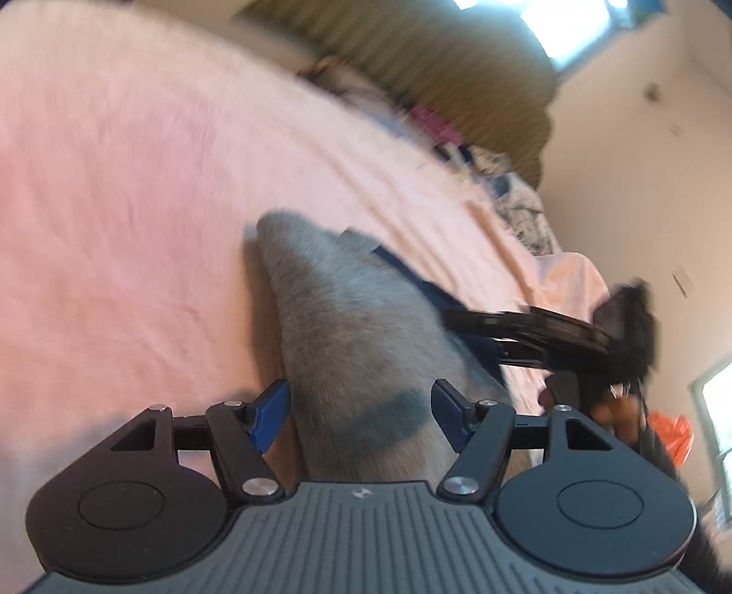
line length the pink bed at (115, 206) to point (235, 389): 0.125 m
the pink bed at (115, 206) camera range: 0.151 m
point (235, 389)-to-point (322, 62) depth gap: 0.880 m
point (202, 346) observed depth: 0.152 m
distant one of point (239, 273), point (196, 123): point (196, 123)
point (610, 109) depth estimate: 1.488 m
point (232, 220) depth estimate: 0.212 m
